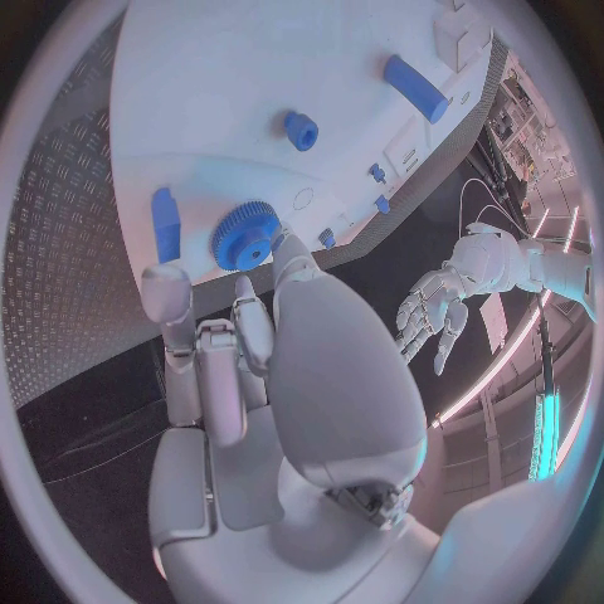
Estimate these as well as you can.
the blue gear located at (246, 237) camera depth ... 0.115 m
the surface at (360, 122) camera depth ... 0.089 m
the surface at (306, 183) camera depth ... 0.131 m
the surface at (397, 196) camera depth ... 0.310 m
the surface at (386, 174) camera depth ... 0.196 m
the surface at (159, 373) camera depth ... 0.480 m
